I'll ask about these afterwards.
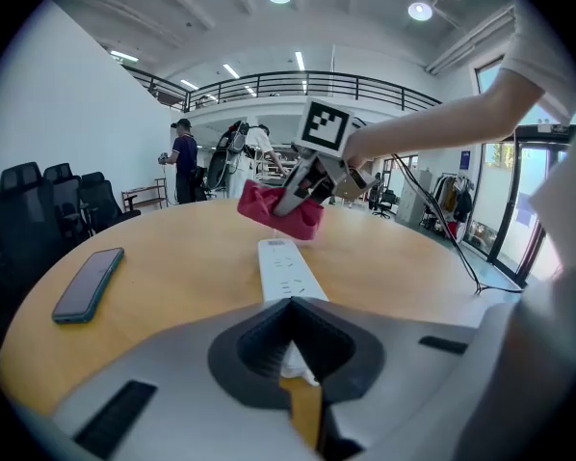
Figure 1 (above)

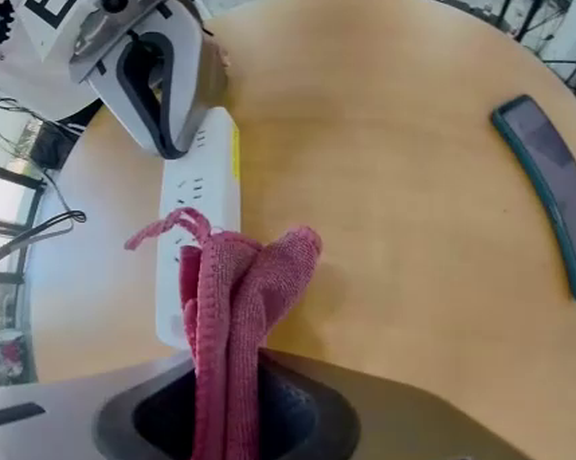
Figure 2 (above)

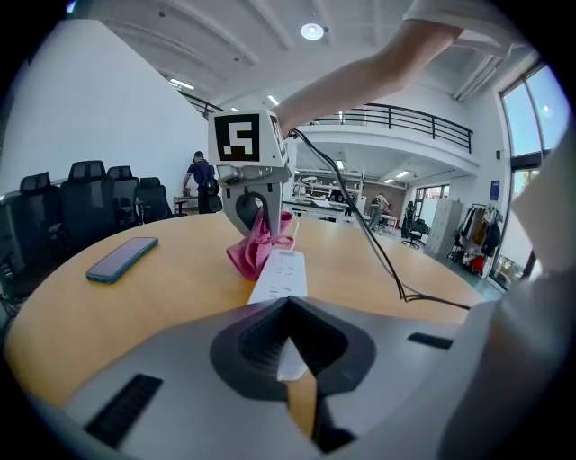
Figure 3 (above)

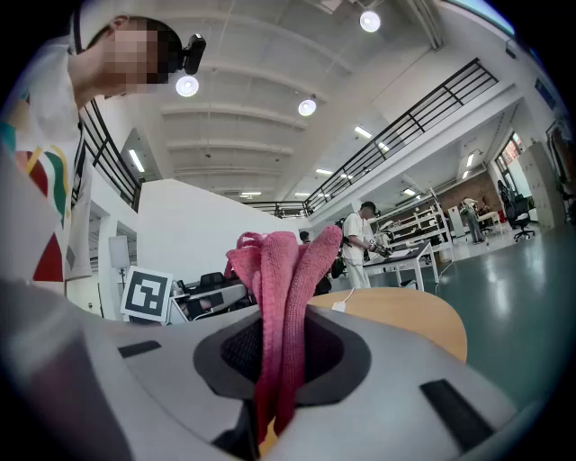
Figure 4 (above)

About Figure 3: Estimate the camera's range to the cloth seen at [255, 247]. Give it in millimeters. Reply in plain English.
About 182 mm.

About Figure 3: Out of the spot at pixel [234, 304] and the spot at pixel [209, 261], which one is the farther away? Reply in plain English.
I'd go with the spot at pixel [209, 261].

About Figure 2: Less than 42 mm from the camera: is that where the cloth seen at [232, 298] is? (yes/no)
No

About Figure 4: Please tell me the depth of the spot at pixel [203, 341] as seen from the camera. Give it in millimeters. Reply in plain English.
Around 48 mm.

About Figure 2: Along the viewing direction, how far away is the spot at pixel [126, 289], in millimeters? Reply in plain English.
165 mm.

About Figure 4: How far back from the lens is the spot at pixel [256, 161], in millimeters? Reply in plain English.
5628 mm from the camera.

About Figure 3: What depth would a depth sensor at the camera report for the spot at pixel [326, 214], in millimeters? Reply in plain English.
Roughly 1561 mm from the viewpoint.

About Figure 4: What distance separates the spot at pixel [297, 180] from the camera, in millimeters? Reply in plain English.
I'd estimate 6125 mm.

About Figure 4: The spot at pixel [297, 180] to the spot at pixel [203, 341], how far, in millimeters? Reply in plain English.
The distance is about 6632 mm.

